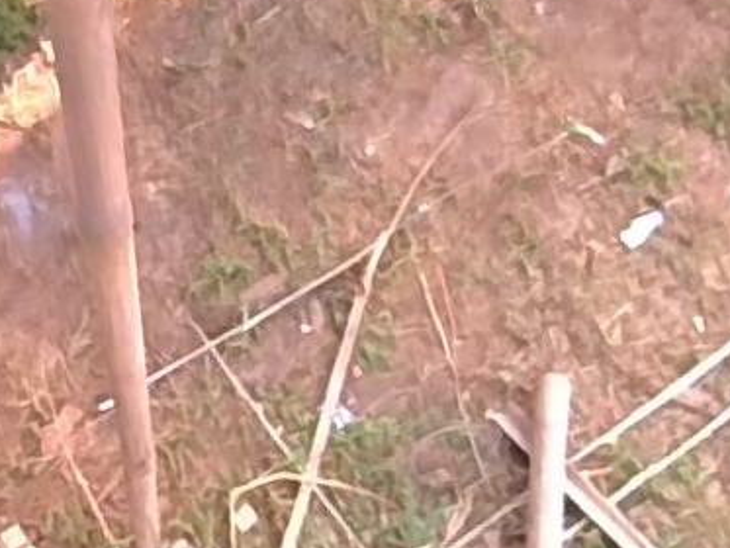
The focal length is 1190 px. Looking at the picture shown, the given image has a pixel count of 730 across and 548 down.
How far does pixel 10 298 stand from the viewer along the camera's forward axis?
1747mm

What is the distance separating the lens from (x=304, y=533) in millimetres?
1630

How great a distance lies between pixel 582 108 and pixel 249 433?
32.69 inches

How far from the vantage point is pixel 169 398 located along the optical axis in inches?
66.10

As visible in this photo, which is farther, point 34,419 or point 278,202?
point 278,202

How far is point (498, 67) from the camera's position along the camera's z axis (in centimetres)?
211.0

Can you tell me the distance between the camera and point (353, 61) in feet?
6.712

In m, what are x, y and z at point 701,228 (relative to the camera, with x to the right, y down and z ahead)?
(0.524, -0.071, 1.963)

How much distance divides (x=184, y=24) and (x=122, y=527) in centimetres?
89.0

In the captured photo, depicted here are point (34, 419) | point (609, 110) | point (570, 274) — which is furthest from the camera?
point (609, 110)

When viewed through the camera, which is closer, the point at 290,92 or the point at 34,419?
the point at 34,419

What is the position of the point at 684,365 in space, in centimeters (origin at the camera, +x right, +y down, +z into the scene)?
(46.4, 13.5, 182.6)

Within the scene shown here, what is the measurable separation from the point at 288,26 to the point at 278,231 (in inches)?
16.38

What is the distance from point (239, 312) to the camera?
5.837ft

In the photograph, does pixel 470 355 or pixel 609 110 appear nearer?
pixel 470 355

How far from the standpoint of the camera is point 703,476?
5.742ft

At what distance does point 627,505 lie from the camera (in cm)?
170.3

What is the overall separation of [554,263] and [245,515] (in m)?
0.634

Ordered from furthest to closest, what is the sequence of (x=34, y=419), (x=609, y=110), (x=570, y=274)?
(x=609, y=110), (x=570, y=274), (x=34, y=419)

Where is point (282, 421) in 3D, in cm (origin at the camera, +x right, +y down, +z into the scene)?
(-11.8, 21.1, 169.9)

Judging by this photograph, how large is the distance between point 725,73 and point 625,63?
16.9 cm

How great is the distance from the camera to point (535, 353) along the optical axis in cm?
180.2

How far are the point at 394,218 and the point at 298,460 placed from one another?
43.2 cm
